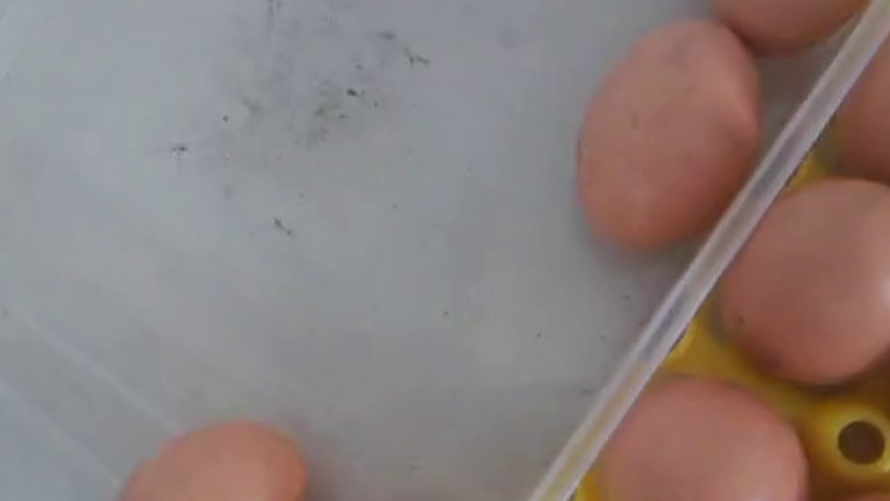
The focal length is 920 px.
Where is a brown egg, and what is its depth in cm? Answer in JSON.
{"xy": [671, 127], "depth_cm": 22.1}
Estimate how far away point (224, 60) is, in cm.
29.1
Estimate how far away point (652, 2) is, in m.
0.264
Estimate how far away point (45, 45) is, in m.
0.304
